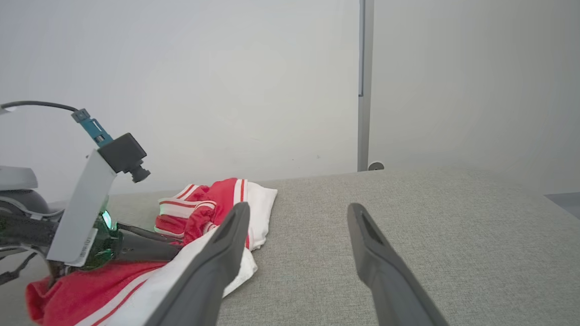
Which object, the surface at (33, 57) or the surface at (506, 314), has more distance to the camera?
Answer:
the surface at (33, 57)
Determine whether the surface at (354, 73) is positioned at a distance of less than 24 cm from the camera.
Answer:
no
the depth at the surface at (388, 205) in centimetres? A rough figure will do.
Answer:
approx. 32 cm
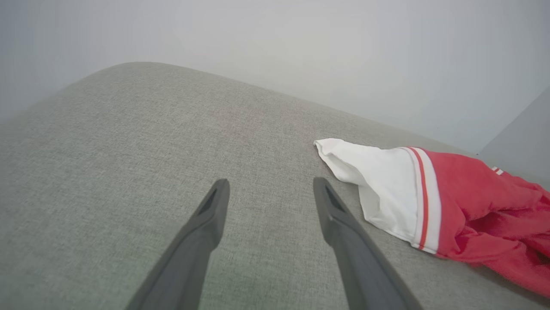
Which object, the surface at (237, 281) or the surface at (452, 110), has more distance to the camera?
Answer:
the surface at (452, 110)
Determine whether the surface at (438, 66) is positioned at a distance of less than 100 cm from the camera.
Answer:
yes
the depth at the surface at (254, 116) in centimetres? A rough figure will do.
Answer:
approx. 29 cm
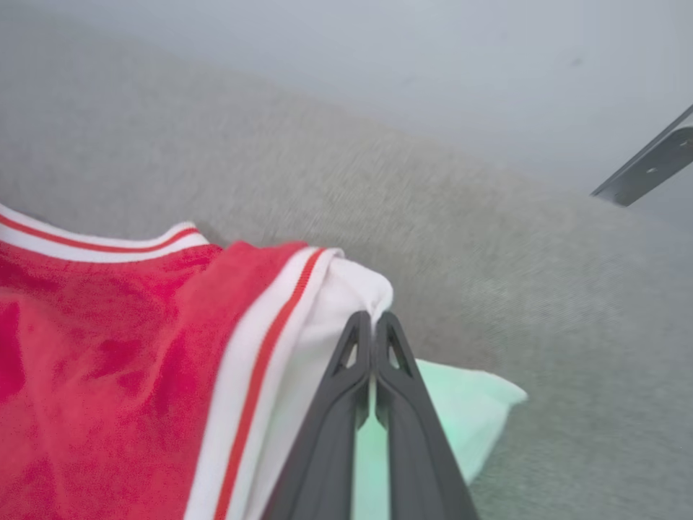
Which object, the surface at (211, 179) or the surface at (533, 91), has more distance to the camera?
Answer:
the surface at (533, 91)
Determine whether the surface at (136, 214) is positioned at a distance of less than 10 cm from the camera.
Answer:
no
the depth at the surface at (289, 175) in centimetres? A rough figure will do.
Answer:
approx. 20 cm
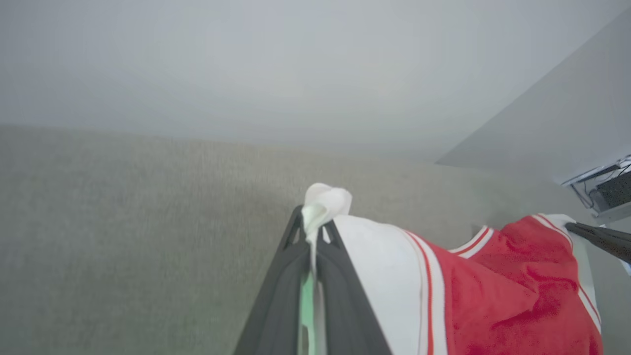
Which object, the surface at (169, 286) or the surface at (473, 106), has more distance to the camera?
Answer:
the surface at (473, 106)
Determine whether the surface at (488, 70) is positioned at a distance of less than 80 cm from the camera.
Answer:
yes
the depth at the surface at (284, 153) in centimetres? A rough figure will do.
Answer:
approx. 26 cm
